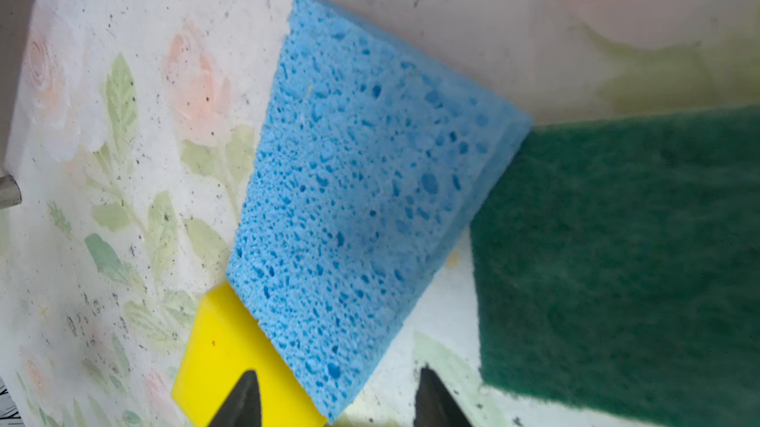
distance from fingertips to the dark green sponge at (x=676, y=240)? roughly 8.3 centimetres
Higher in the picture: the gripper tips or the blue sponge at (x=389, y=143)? the blue sponge at (x=389, y=143)
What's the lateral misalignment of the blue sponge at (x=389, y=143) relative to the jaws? right 1.3 centimetres
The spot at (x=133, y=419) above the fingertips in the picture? no
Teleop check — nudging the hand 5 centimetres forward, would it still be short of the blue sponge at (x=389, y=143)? no
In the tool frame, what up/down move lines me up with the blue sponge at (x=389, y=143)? up 5.0 centimetres
